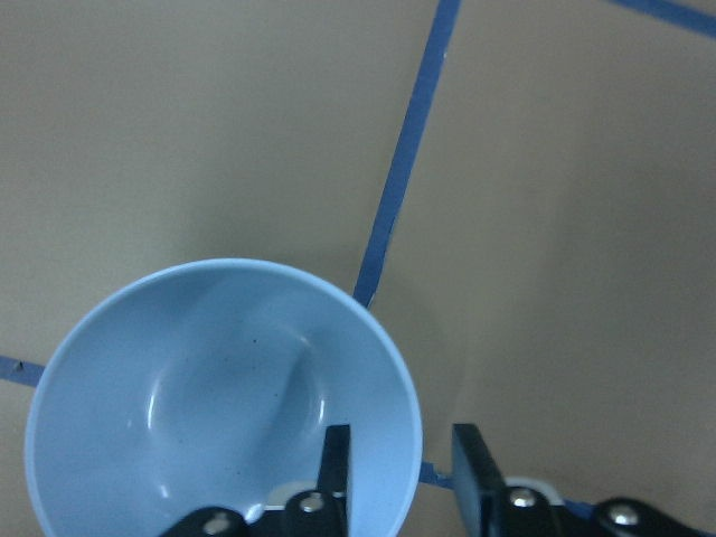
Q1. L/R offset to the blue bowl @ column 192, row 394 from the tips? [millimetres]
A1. Left by 85 millimetres.

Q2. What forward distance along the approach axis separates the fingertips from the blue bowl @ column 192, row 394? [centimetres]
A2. Approximately 6.3 centimetres.

